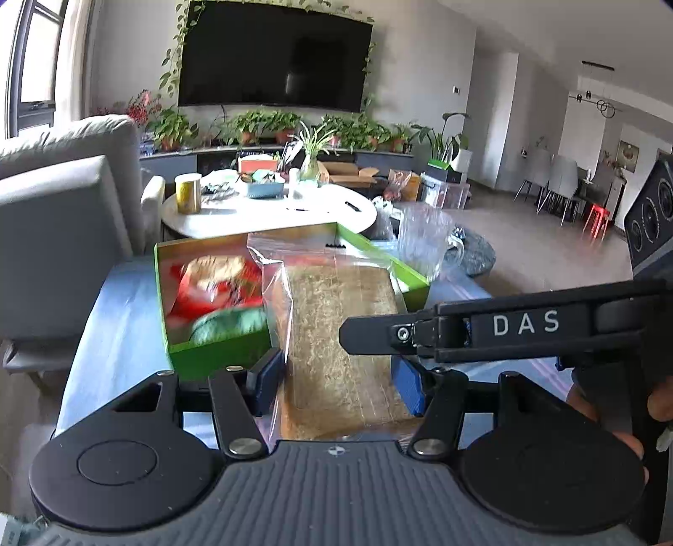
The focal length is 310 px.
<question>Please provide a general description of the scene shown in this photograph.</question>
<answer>The photograph shows a bright living area with grey seating, potted plants and household items on tables. In the foreground, a black gripper is positioned around a clear plastic package with light brown contents, near an open box on a blue-covered surface. Further chairs are visible in the background on the right.</answer>
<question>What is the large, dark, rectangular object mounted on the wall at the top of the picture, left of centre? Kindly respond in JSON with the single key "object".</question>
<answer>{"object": "television"}</answer>
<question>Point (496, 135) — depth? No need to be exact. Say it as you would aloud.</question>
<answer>Three hundred fifty-eight centimetres.</answer>
